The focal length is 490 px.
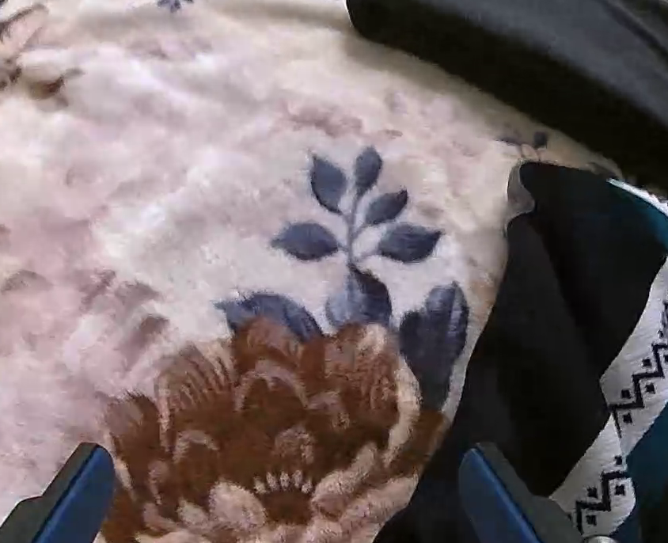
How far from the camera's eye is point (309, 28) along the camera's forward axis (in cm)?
26.2

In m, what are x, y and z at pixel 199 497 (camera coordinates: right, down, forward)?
(-0.043, 0.074, 0.142)

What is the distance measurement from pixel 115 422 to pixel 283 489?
0.062 meters

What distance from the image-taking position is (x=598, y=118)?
240 millimetres

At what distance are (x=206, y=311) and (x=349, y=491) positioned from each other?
82mm

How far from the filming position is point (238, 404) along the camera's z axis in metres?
0.159

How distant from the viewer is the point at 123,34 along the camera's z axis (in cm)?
23.9

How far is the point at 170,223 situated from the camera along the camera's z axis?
7.38 inches

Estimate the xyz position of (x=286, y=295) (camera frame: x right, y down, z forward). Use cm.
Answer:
(-1.8, 0.9, 18.1)

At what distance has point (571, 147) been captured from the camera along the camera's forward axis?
25.1 centimetres

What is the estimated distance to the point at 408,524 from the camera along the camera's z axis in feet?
0.437

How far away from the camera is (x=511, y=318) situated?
16.7 cm

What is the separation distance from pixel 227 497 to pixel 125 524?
36 mm

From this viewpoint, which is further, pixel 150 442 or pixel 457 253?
pixel 457 253

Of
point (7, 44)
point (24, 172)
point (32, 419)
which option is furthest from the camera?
point (7, 44)

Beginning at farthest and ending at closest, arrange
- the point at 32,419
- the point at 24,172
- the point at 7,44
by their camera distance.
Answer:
1. the point at 7,44
2. the point at 24,172
3. the point at 32,419

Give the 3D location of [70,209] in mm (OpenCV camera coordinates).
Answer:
(-111, -29, 184)

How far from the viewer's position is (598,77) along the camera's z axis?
0.759 ft

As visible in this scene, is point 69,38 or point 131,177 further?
point 69,38

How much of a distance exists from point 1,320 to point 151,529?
0.100 m

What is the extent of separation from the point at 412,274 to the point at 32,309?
0.152 metres

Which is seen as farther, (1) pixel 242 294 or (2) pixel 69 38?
(2) pixel 69 38

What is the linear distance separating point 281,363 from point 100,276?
0.078m
